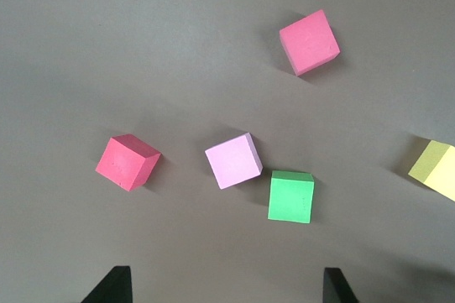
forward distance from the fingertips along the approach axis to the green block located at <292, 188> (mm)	294
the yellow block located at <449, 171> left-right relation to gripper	right
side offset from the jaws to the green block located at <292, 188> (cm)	7.3 to the right
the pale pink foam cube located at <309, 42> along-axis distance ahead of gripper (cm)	27.5
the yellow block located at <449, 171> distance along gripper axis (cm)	26.6
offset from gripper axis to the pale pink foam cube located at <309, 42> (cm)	9.0 to the right; 19.6 up
